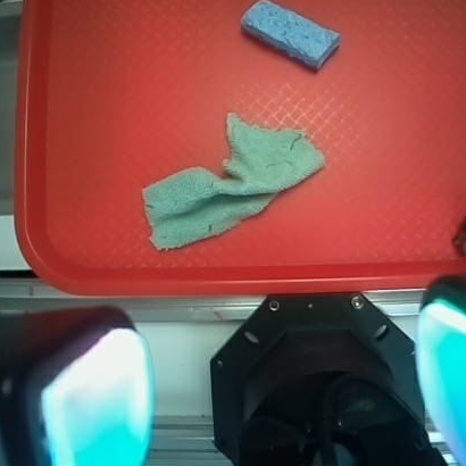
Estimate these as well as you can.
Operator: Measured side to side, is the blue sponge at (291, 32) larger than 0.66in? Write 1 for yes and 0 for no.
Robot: 1
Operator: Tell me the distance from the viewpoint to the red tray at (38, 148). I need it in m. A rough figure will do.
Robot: 0.28
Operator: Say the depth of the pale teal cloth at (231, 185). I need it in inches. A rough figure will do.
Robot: 10
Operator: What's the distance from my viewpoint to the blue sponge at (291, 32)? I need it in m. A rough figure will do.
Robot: 0.28
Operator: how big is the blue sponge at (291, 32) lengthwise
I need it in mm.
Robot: 72
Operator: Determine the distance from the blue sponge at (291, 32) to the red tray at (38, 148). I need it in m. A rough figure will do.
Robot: 0.21
